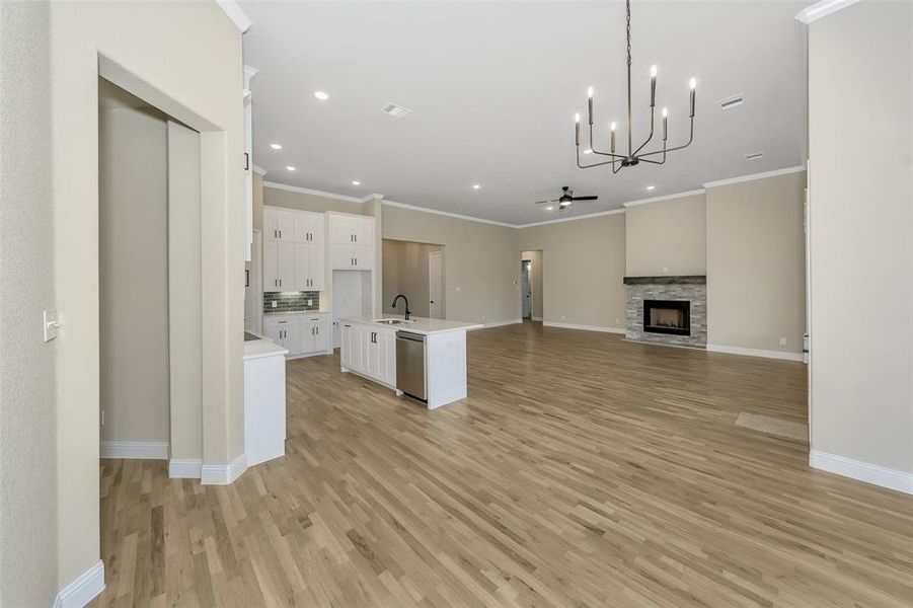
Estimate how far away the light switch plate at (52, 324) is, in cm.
136.5
